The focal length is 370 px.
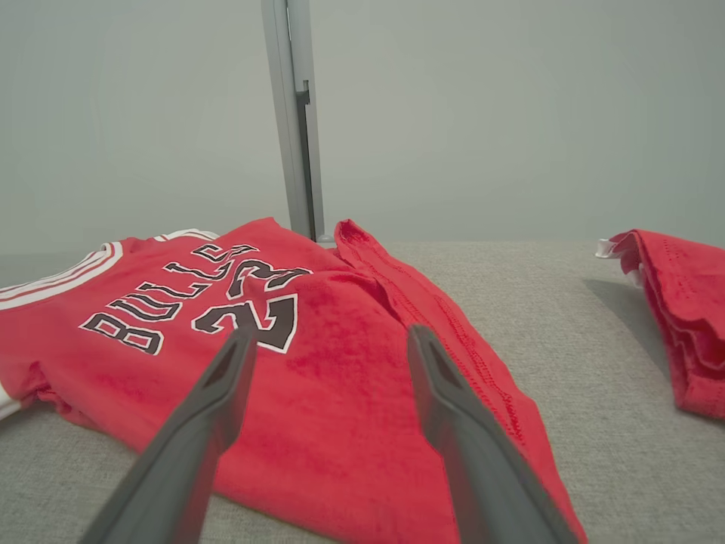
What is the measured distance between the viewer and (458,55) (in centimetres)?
59.2

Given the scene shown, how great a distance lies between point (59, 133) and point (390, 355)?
77.3 cm

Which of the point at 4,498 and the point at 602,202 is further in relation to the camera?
the point at 602,202

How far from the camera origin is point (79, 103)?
2.010 ft

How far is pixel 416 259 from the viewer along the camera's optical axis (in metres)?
0.355

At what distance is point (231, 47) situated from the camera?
58.5 cm

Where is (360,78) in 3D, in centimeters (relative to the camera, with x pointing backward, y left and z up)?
(-60.6, 0.5, 30.1)

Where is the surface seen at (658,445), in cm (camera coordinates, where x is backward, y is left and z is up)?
(-17.5, -13.6, -8.0)

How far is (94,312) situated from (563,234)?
2.392 ft

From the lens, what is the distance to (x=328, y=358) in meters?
0.205

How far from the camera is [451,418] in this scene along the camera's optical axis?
0.076 metres

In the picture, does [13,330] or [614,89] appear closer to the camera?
[13,330]

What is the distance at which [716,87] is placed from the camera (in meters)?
0.603

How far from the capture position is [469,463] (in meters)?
0.067

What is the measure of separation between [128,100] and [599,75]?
747 mm

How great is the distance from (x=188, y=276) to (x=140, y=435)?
169 mm

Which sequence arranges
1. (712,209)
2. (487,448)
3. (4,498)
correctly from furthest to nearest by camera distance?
1. (712,209)
2. (4,498)
3. (487,448)

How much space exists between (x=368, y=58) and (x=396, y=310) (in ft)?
1.661

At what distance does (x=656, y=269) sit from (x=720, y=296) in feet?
0.109

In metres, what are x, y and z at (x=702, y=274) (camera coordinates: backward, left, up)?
(-0.230, -0.196, -0.002)

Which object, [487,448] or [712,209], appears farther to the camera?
[712,209]

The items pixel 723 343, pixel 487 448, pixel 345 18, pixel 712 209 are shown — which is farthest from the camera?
pixel 712 209

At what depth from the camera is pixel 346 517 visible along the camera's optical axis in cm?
13.1
